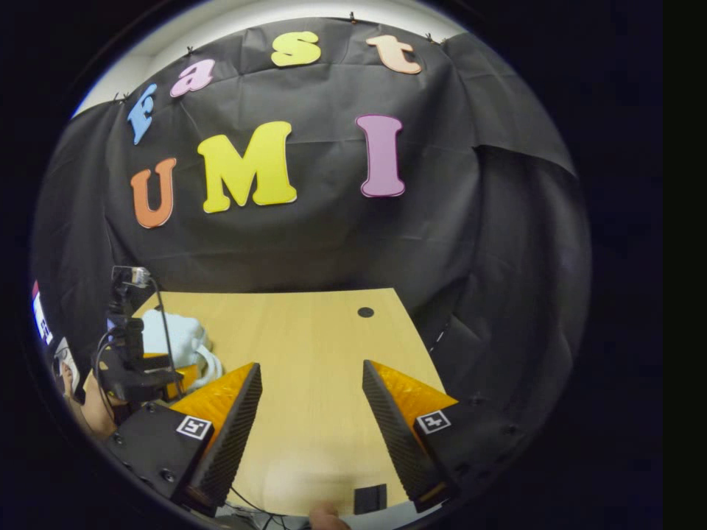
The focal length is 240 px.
Say the depth of the point at [260, 179].
0.699m
distance from camera to the point at [300, 228]?
0.789m
Which is nearer to the camera, would you say: the point at [135, 423] or the point at [451, 275]?
The point at [135, 423]
Need depth of the point at [399, 269] from the camera.
0.936m
How far are the point at [260, 179] and the point at [399, 269] from each other?
0.622m
Based on this photo, what's the distance between the point at [300, 228] and the point at [122, 182]?
0.802m
